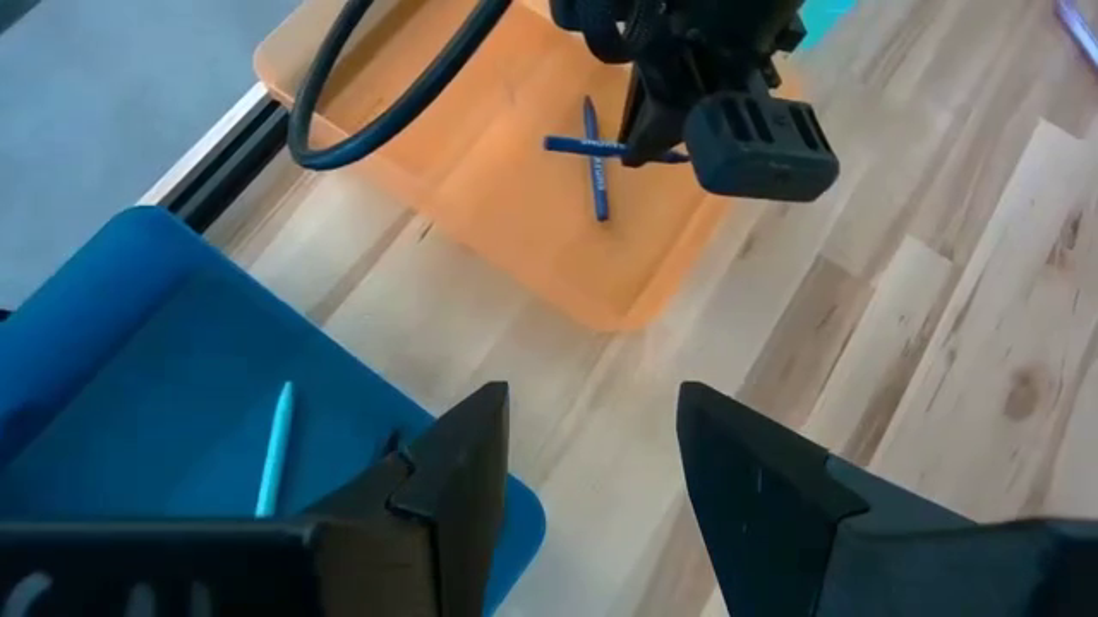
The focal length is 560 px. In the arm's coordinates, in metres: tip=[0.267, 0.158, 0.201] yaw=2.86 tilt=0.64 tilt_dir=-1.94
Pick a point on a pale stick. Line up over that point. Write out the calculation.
Pale stick: at (275, 449)
Going straight down, the gripper lands at: (548, 454)
Error right in the image: about -0.148 m
Error up in the image: about 0.002 m
Image right, in the arm's axes = (cos(yaw), sin(yaw)) = (cos(2.86), sin(2.86)) = (-0.961, 0.278)
Image up, in the arm's axes = (-sin(yaw), cos(yaw)) = (-0.278, -0.961)
Move = error right * image right + error up * image up = -0.148 * (-0.961, 0.278) + 0.002 * (-0.278, -0.961) = (0.142, -0.043) m
Target = tip + move = (0.267, 0.158) + (0.142, -0.043) = (0.409, 0.115) m
Length of the move = sqrt(0.142^2 + (-0.043)^2) = 0.148 m
Already lined up (within 0.02 m)? 0.148 >= 0.02, so no
